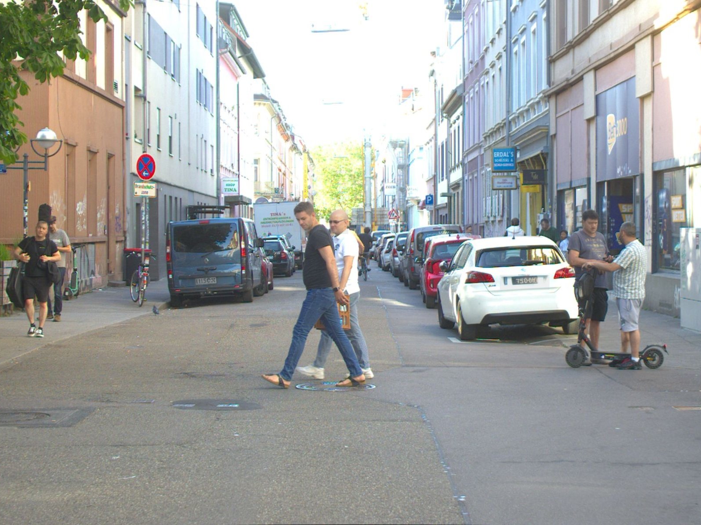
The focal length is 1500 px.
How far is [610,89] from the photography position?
105 ft

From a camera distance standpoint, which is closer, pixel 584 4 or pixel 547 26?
pixel 584 4

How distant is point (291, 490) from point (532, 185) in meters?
40.8

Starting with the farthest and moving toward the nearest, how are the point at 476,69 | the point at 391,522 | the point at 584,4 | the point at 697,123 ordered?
the point at 476,69, the point at 584,4, the point at 697,123, the point at 391,522

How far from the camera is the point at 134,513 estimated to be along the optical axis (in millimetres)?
8214

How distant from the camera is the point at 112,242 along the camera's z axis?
3873 centimetres

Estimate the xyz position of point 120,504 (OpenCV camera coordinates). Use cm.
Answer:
(-130, 136, 845)

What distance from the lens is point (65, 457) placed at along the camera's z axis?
10167 mm

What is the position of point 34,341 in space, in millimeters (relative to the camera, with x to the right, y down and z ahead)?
(-4201, 1050, 19953)

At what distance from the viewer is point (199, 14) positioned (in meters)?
59.9

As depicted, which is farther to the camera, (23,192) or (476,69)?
(476,69)

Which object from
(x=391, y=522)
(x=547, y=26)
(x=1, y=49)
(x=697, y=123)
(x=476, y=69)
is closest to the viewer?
(x=391, y=522)

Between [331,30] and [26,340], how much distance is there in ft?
106

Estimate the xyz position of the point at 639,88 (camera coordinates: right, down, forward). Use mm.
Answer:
(5542, -3326, 28764)

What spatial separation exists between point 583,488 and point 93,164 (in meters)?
28.0

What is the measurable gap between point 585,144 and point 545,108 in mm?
8193

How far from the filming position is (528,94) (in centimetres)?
4827

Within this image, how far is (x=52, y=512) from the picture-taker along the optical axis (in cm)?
827

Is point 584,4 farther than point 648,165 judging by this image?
Yes

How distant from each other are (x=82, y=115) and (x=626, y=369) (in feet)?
66.6

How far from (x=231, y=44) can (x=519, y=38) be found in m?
26.0

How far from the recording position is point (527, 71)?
4830 centimetres

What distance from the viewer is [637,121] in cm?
2879
